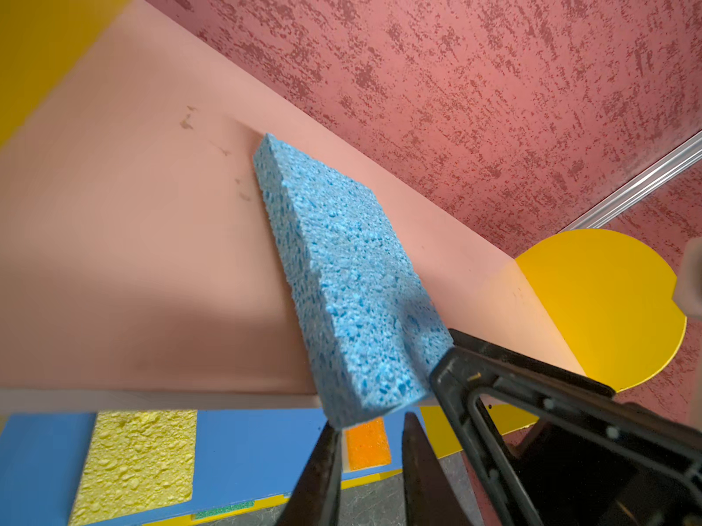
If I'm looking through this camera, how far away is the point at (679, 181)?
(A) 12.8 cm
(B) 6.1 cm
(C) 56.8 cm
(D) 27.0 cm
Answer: (C)
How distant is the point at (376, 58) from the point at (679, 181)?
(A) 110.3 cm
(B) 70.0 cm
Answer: (B)
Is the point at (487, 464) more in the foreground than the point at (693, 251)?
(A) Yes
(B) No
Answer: (A)
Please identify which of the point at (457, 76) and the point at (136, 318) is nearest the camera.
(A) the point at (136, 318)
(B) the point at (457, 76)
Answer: (A)
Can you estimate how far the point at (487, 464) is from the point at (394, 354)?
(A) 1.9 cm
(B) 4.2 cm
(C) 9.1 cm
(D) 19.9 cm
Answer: (B)
